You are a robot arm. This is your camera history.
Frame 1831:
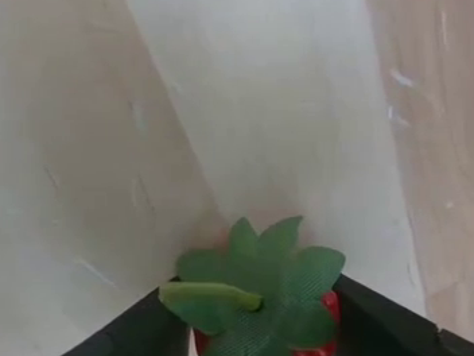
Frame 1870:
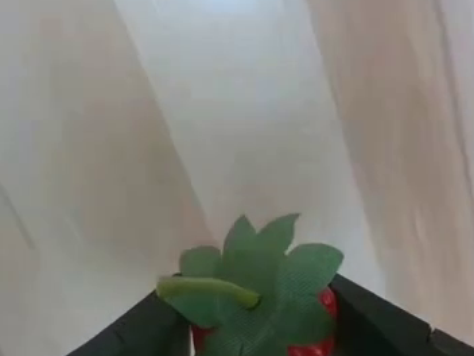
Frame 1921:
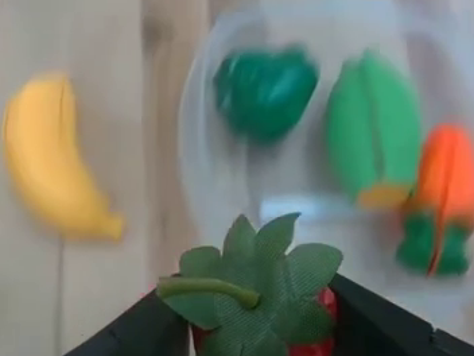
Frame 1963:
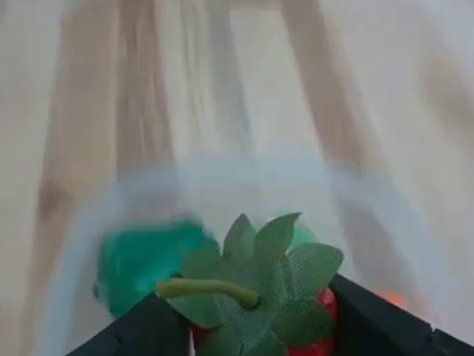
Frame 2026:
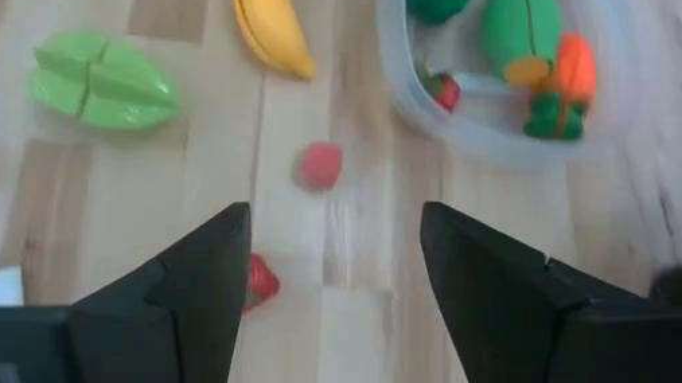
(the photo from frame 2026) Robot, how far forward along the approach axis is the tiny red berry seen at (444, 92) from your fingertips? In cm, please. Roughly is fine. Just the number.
16
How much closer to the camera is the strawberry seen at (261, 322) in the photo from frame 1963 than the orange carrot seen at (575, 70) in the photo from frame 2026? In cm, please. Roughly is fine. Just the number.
20
